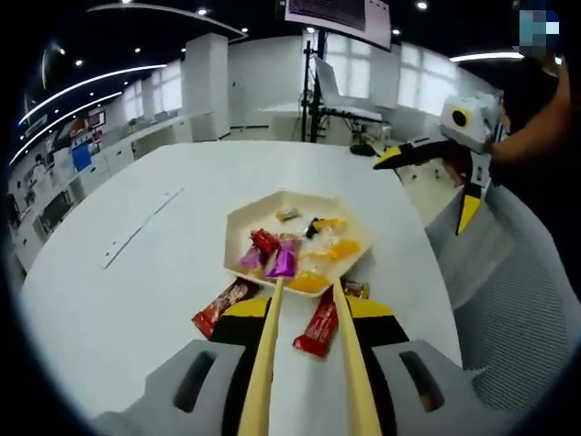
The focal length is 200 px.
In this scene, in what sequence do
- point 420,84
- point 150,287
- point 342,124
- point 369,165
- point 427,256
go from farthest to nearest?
point 420,84
point 342,124
point 369,165
point 427,256
point 150,287

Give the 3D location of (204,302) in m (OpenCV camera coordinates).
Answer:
(-0.113, 0.108, 0.216)

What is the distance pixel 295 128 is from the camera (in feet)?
6.794

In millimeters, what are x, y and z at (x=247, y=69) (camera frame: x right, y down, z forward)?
(-1142, -3617, 3647)

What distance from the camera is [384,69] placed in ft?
10.006

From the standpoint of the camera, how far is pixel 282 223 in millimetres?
335

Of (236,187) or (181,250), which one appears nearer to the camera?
(181,250)

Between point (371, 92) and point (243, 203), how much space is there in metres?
4.569

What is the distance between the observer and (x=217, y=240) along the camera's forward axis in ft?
1.018

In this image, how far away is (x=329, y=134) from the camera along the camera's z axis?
7.887 feet

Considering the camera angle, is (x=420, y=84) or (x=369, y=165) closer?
(x=369, y=165)

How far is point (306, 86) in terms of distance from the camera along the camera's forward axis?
4.731 ft

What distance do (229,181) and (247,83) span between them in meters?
4.760

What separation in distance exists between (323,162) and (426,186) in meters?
2.215

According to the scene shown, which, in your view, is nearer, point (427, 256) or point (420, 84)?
point (427, 256)

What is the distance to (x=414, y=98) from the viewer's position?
324.6 centimetres

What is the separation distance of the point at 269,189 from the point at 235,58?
202.81 inches

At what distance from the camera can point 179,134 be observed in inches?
95.40

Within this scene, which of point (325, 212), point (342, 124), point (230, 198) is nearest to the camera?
point (325, 212)

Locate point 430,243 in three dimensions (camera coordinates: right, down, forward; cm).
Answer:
(26.9, 5.1, 30.1)

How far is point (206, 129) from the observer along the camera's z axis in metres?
3.677

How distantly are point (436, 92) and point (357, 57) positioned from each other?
211.5 centimetres

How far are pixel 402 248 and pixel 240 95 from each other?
5.134m
